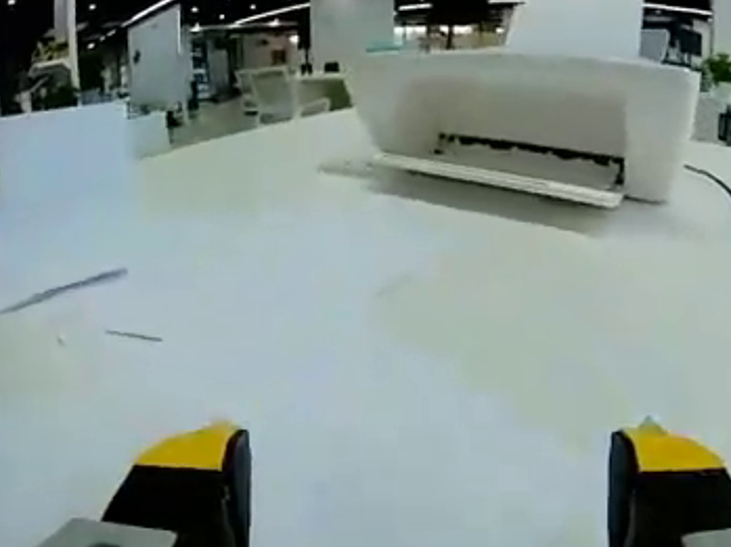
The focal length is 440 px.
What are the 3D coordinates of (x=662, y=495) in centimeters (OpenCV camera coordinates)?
(5.8, 4.8, 6.7)

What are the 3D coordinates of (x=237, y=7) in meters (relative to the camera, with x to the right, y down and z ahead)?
(-1.771, -3.338, 4.776)

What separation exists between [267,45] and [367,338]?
5.725 m

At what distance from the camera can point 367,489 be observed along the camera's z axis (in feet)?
0.494

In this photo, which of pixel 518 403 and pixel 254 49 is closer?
pixel 518 403

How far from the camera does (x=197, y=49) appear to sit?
477.8cm

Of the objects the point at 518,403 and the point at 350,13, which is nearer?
the point at 518,403

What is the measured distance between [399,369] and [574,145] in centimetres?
36.6

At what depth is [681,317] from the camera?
21.4cm

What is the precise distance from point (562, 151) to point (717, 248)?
0.226 m

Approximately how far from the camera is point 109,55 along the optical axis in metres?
4.861

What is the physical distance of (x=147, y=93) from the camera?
260.7cm

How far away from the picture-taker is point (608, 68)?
0.312 metres

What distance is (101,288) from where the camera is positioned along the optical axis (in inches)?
12.28

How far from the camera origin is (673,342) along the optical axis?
0.640 ft

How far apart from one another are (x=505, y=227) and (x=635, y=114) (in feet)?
0.543

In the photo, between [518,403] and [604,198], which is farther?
[604,198]

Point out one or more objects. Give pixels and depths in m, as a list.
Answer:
- upright white paper sheet (51, 183): 0.399 m
- boxy white printer (520, 116): 0.441 m
- wide white table (455, 355): 0.216 m
